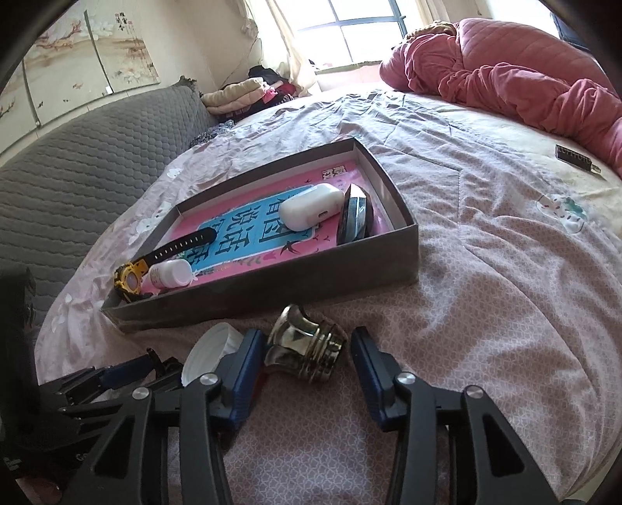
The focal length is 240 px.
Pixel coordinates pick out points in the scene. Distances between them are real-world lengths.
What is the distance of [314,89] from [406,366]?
8.889 feet

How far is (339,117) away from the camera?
514 mm

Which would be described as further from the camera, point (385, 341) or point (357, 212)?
point (357, 212)

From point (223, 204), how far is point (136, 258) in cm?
14.8

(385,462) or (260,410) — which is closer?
(385,462)

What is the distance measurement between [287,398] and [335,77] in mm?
2975

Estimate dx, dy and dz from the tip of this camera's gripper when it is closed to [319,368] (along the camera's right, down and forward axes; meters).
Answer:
(0.004, 0.010, -0.021)

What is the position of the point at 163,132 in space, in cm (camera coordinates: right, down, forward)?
(-81.4, -78.2, 98.3)

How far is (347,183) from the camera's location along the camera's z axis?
0.798ft

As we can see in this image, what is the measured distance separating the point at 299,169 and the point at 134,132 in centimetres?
112.9

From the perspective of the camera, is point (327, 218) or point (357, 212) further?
point (327, 218)

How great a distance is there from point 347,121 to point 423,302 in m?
0.479

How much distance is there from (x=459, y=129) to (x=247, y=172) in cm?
37.7

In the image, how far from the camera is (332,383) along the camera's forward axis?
0.114 m

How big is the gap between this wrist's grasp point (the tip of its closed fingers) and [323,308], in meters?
0.022

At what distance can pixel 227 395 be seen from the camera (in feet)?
0.232

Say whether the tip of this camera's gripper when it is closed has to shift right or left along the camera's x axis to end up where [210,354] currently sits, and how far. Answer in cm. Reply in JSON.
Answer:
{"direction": "left", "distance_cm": 6.1}

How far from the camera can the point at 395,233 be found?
116mm

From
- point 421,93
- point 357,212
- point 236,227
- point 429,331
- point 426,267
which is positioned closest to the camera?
point 429,331

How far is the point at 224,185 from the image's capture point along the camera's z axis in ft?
1.063

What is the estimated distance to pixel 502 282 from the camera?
0.344 feet

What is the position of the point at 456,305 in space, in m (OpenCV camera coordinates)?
(0.079, 0.018, 0.109)

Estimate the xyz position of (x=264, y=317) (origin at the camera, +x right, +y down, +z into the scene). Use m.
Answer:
(-0.029, 0.031, 0.155)

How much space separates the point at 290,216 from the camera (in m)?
0.196

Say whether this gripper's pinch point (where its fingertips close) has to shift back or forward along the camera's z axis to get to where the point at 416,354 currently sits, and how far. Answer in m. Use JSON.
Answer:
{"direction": "back", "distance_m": 0.026}

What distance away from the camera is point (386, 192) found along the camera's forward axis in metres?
0.176

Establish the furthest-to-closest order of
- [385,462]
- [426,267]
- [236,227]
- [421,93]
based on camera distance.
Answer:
[421,93] > [236,227] > [426,267] > [385,462]
